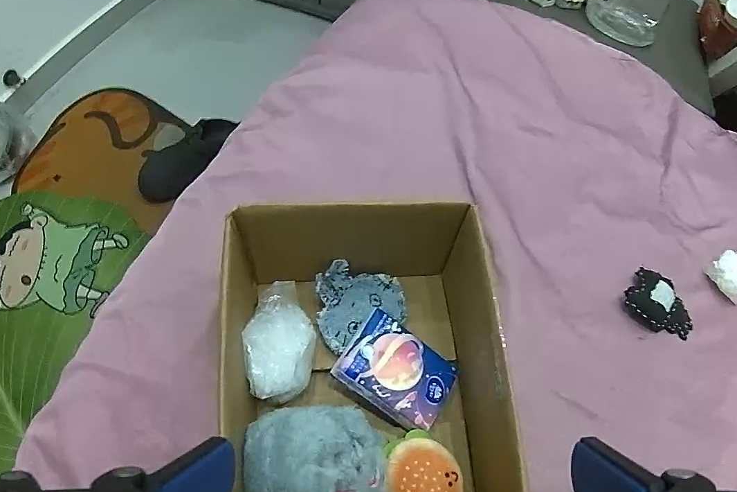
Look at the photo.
Would the test x > width / 2 evaluate to true for the black plush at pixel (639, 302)?
Answer: yes
If an outpainting tool extended the scene outward past the black plush, away from the orange burger toy, which border would grow, left or right?
Answer: right
